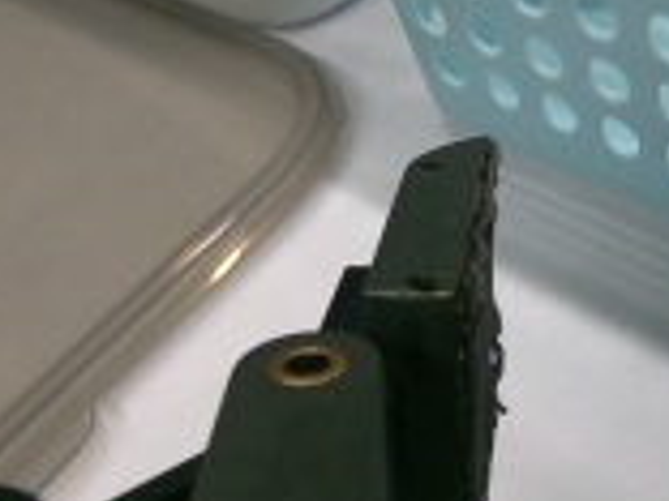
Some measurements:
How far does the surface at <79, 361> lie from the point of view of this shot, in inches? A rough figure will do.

8 in

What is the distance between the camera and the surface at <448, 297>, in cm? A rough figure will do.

8 cm

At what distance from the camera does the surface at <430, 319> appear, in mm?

76 mm

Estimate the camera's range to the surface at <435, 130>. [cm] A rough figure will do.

22 cm

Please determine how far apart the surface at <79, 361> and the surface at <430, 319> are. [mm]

147 mm

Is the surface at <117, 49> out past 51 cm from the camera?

No

